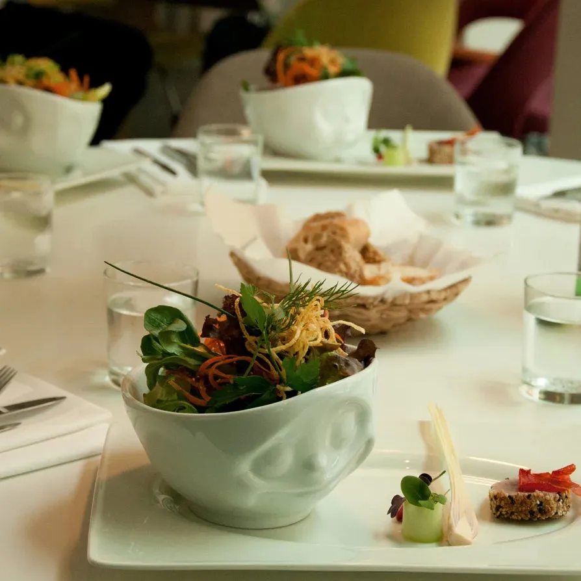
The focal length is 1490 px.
The true width of the water glass at pixel (139, 302) is 0.07 m.
The woven basket at pixel (366, 307) lies at a distance from the second white bowl at pixel (311, 116) of about 0.67 m.
Measured from the camera, the closer of the woven basket at pixel (366, 307) and the white ceramic bowl at pixel (259, 450) is the white ceramic bowl.
As for the white plate in background at pixel (368, 158) and the white paper napkin in basket at pixel (385, 229), the farther away is the white plate in background.
